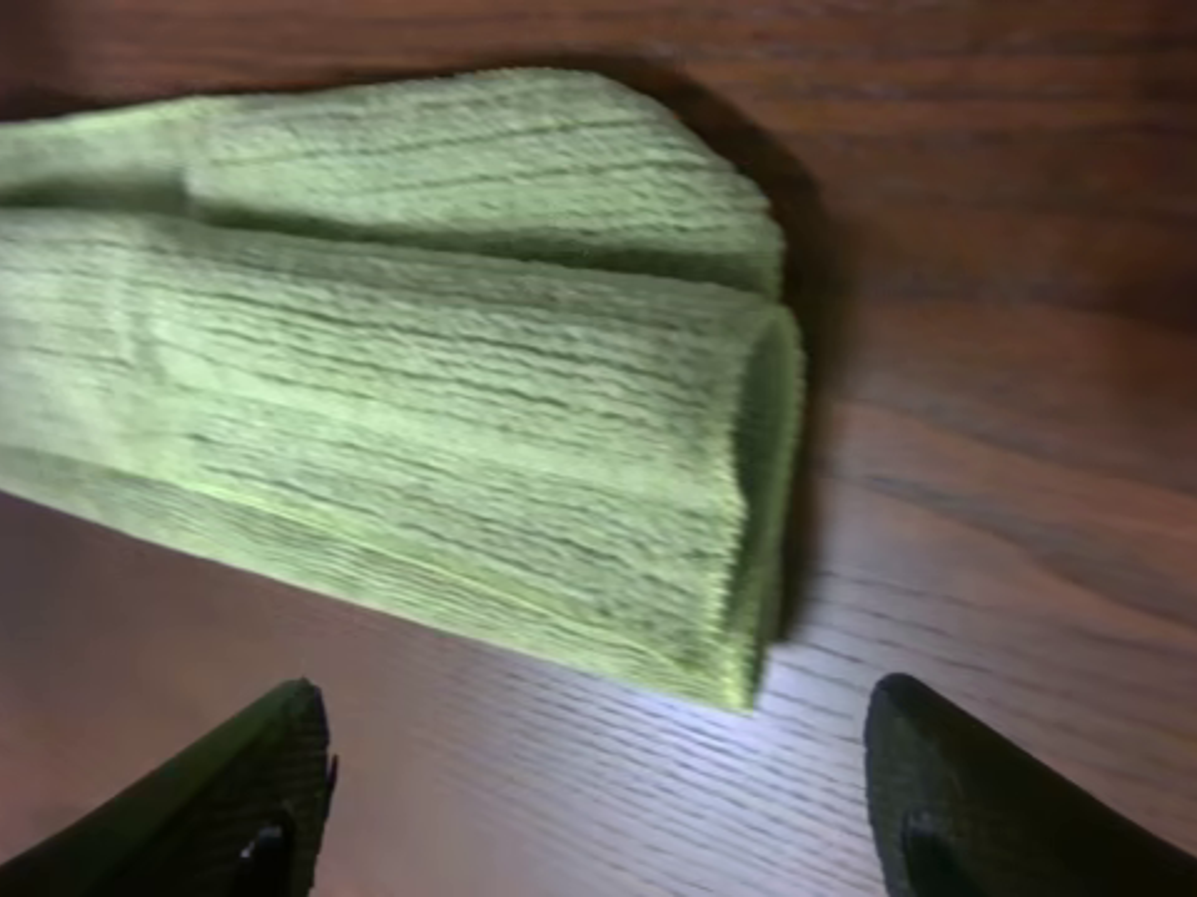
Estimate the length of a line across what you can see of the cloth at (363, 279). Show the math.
Actual span ≈ 12.8 cm
Opposite edges: (279, 577), (420, 83)
Span in the image = √((420 − 279)² + (577 − 83)²) = 514 px
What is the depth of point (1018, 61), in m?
0.124
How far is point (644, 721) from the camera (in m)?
0.184
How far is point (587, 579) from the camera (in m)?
0.159
